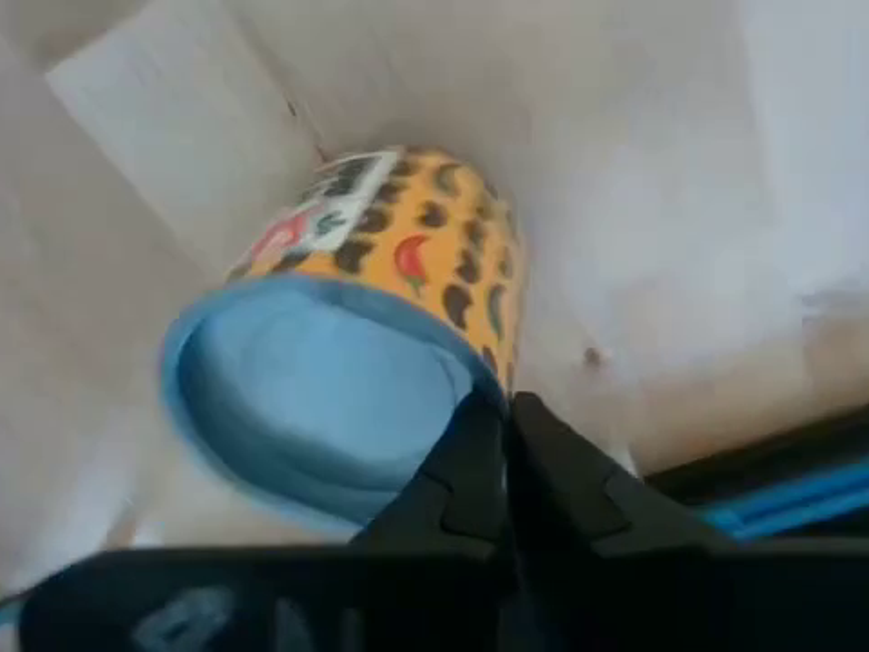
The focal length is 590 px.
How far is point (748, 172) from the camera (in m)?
0.14
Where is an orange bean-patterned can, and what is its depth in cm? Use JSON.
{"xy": [328, 355], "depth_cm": 12.7}
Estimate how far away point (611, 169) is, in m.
0.14
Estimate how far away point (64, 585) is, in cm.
3.3
